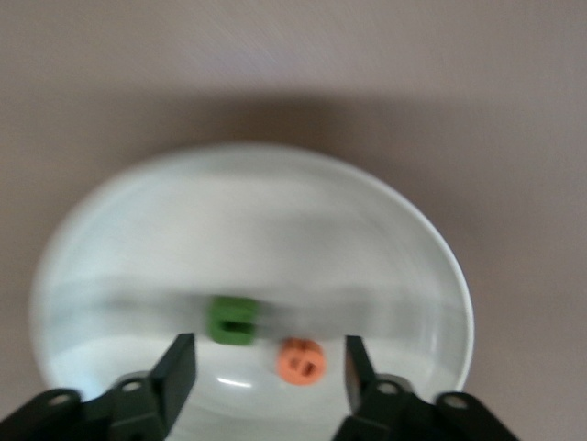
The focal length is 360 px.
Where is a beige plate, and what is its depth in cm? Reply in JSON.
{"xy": [120, 231], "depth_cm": 15.3}
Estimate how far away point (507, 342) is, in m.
0.192
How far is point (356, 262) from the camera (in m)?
0.168
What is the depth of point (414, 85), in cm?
14.7
